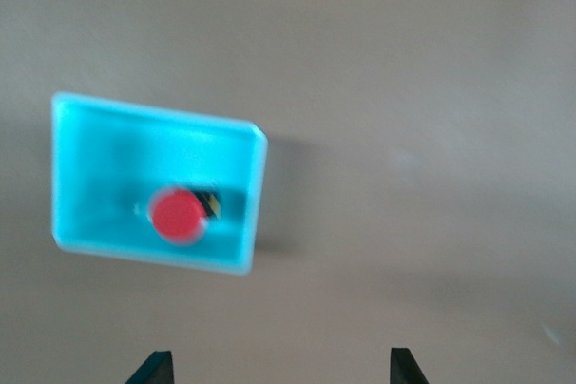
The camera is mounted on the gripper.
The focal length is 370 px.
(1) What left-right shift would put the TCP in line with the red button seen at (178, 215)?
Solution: Left by 8.0 cm
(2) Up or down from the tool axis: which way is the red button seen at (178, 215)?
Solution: Up
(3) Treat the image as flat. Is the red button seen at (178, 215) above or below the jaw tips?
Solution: Above
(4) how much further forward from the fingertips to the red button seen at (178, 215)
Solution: About 9.8 cm
